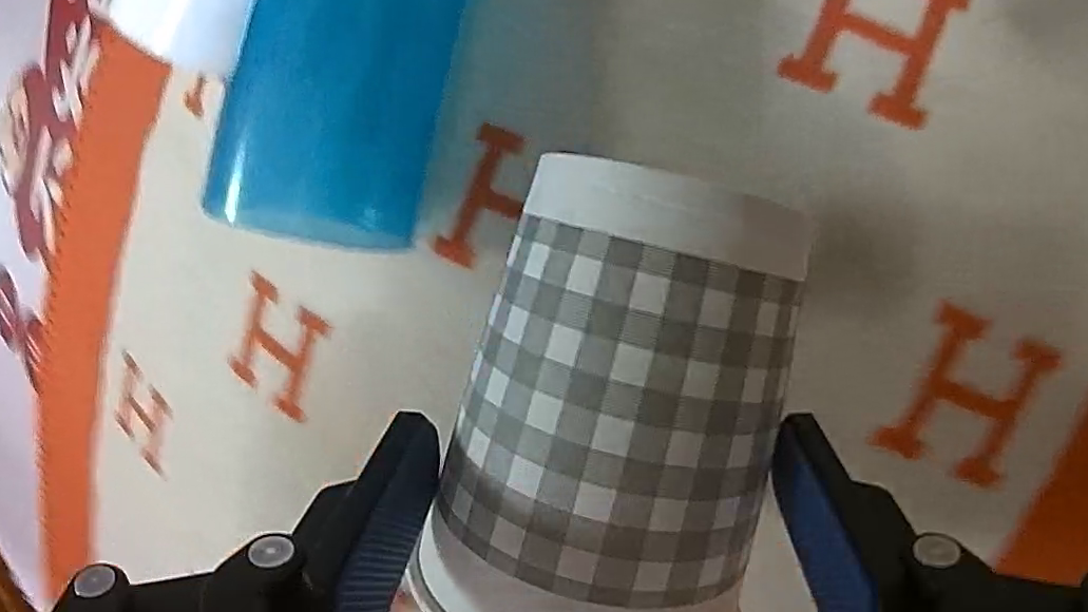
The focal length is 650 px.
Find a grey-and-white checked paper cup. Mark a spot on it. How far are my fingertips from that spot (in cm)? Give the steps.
Where the fingertips would meet: at (608, 420), depth ≈ 13.1 cm
Grey-and-white checked paper cup: at (586, 540), depth ≈ 9.4 cm
Forward = object depth - fingertip depth = 9.4 - 13.1 = -3.7 cm
Right of the fingertips ≈ -0.3 cm
Down from the fingertips ≈ 1.0 cm
Straight-line distance = sqrt(forward^2 + right^2 + down^2) = sqrt((-3.7)^2 + (-0.3)^2 + 1.0^2) = 3.8 cm
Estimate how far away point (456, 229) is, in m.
0.210
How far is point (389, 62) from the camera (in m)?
0.170
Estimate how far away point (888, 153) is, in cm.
17.3
